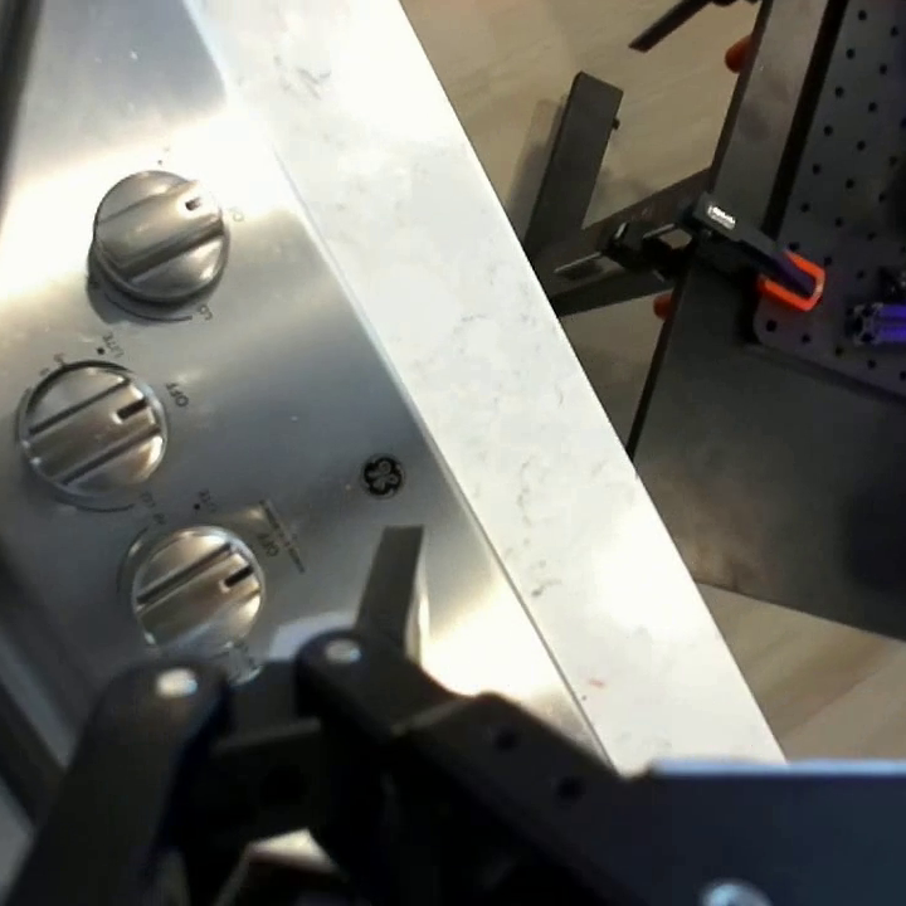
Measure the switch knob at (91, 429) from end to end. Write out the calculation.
Physical size: about 4.3 cm
Edge pixels: (40, 384), (146, 478)
Size in pixels = sqrt((146 - 40)^2 + (478 - 384)^2) = 142 px
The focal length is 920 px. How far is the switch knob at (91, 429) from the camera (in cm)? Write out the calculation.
Depth = focal length * physical size / size in pixels = 920 * 4.3 / 142 = 27.9 cm
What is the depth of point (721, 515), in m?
0.57
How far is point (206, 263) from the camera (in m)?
0.30
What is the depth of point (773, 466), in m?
0.58
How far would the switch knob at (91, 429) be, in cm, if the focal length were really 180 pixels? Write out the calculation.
Depth = focal length * physical size / size in pixels = 180 * 4.3 / 142 = 5.5 cm
